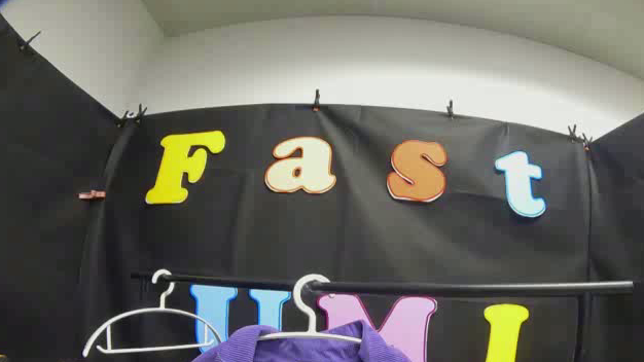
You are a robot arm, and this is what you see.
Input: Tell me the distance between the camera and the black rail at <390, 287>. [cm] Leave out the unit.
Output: 39.2
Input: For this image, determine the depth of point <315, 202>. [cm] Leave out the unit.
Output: 106.5
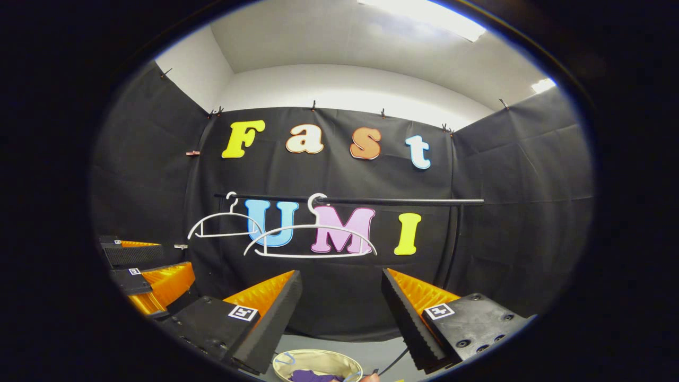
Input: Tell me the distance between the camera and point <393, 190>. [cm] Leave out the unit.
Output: 101.7
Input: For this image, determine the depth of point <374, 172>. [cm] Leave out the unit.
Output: 102.3
